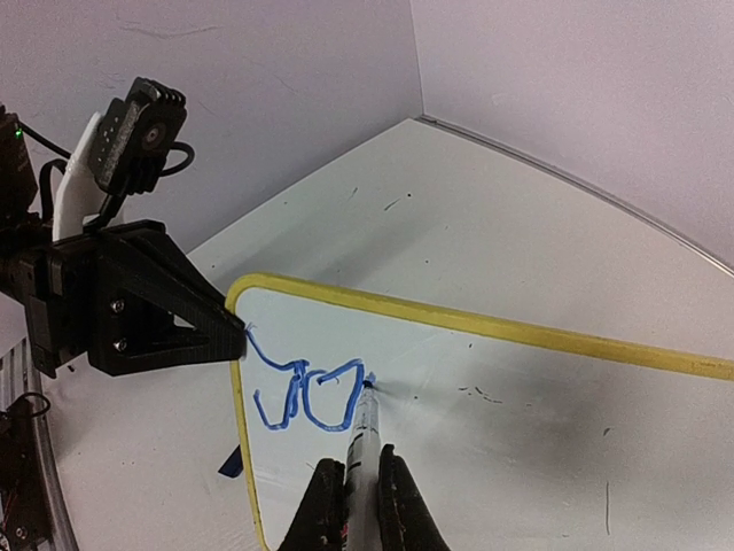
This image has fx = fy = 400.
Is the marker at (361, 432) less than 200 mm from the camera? yes
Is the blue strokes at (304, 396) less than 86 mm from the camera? no
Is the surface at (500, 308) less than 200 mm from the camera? no
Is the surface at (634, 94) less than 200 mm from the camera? no
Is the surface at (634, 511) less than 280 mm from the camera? yes
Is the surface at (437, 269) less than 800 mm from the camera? yes
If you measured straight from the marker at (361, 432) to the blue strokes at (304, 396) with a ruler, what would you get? 61 mm
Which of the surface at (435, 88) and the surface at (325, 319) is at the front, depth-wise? the surface at (325, 319)
